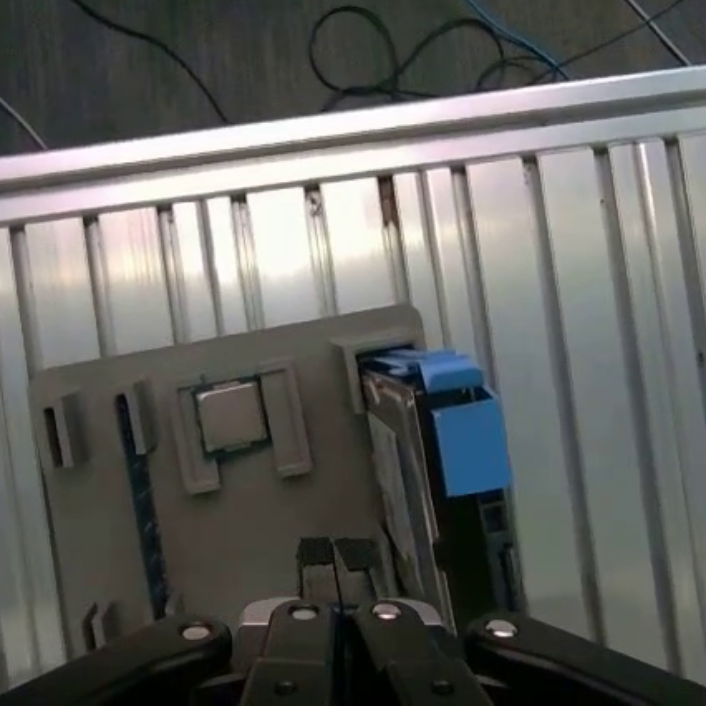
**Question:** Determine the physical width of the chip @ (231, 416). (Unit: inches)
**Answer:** I'd estimate 1.3 in.

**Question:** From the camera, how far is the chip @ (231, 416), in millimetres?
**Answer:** About 334 mm from the camera.

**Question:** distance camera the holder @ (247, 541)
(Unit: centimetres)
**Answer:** I'd say 34.1 cm.

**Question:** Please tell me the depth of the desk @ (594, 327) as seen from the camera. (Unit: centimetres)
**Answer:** Its depth is about 35.8 cm.

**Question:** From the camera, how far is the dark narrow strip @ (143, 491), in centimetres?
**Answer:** I'd estimate 32.9 cm.

